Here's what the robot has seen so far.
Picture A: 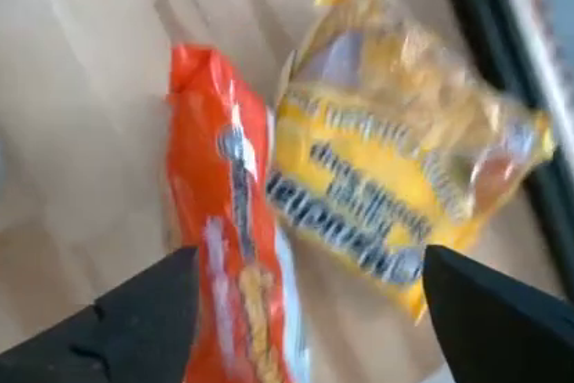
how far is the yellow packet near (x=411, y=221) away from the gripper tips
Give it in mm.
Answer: approximately 113 mm
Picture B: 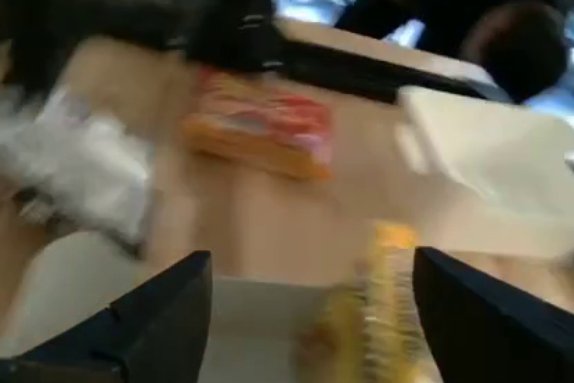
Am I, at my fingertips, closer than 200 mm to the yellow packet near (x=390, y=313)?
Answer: yes
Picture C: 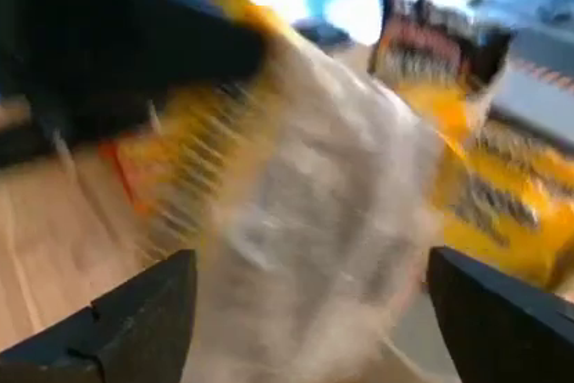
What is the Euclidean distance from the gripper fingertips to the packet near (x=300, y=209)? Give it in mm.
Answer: approximately 27 mm
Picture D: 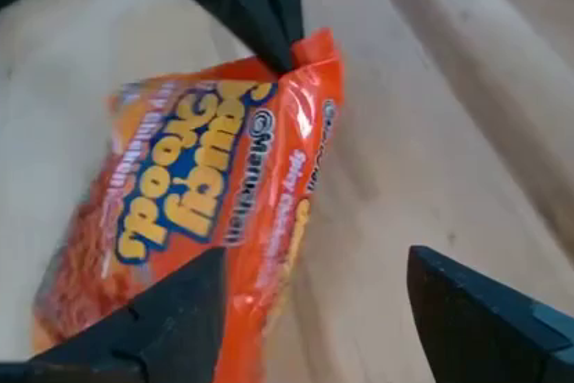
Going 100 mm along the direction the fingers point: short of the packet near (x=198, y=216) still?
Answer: no
